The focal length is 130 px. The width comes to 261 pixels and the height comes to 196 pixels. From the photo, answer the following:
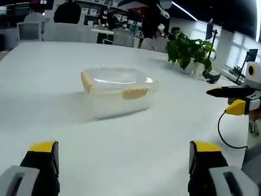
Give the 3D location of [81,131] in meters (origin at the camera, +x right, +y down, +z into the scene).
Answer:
(-0.090, 0.063, 0.214)

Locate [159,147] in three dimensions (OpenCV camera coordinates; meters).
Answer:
(0.055, 0.096, 0.226)

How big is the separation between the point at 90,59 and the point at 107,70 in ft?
1.08

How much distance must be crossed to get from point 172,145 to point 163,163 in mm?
53

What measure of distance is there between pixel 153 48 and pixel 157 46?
0.06 metres

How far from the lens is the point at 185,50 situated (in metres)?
0.70

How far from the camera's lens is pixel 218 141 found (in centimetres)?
26.6

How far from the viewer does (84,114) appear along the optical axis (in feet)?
0.83

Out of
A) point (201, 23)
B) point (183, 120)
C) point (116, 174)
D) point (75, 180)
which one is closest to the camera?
point (75, 180)

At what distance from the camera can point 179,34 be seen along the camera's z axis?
753 mm

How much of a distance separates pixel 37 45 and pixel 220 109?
3.689ft

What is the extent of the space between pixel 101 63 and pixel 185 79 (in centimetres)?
48.5

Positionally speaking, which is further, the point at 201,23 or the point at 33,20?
the point at 201,23

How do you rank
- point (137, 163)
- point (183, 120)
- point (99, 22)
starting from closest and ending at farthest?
point (137, 163)
point (183, 120)
point (99, 22)

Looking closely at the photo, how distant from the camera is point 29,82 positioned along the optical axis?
0.920 feet

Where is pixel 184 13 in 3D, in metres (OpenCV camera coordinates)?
(2.535, -3.791, 4.403)

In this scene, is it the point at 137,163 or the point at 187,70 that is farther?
the point at 187,70

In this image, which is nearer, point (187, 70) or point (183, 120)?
point (183, 120)

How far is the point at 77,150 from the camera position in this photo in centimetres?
17.8

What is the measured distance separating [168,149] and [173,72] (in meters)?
0.61

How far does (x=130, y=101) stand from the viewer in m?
0.27

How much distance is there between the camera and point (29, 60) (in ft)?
1.31

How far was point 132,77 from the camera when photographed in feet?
1.14
